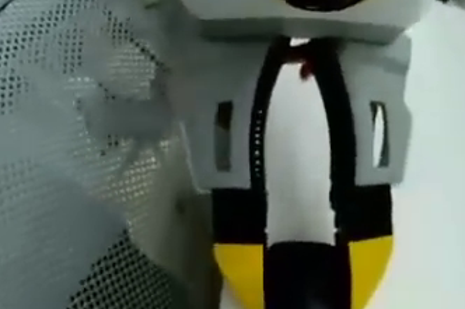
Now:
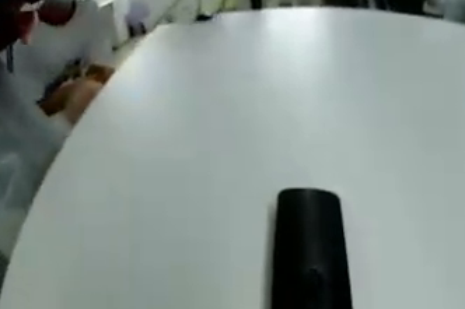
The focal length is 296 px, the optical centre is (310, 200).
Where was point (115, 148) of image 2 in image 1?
hidden
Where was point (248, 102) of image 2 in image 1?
out of view
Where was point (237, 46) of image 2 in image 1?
[415, 42]
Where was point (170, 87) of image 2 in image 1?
hidden
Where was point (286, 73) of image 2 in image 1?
out of view
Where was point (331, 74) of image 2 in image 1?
out of view
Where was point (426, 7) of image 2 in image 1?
out of view
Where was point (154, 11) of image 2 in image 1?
out of view
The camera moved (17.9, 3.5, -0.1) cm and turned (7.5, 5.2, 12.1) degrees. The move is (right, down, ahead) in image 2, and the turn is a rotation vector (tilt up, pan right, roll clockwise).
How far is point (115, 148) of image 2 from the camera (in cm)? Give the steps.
Match in image 1: hidden, so can't triangulate
Depth ≈ 22.2 cm
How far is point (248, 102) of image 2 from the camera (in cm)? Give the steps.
Match in image 1: out of view, so can't triangulate
Depth ≈ 27.0 cm
